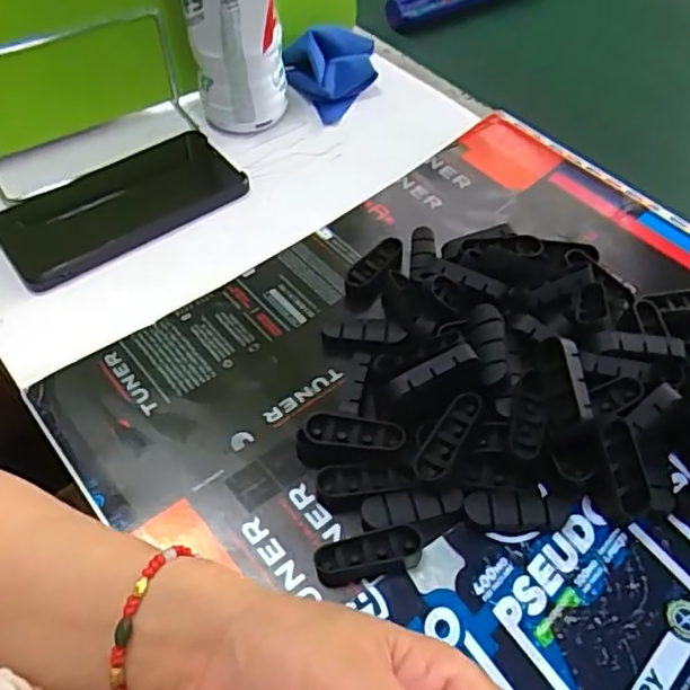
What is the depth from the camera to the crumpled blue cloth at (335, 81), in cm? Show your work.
Edges: (302, 96), (368, 38)
Physical size across the view ~ 6.8 cm
Size in the image = sqrt((368 - 302)**2 + (96 - 38)**2) = 88 px
Focal length ~ 680 px
Depth = focal length * physical size / size in the image = 680 * 6.8 / 88 = 52.5 cm
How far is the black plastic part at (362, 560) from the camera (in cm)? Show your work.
Edges: (316, 571), (422, 542)
Physical size across the view ~ 4.9 cm
Size in the image = sqrt((422 - 316)**2 + (571 - 542)**2) = 110 px
Depth = focal length * physical size / size in the image = 680 * 4.9 / 110 = 30.3 cm
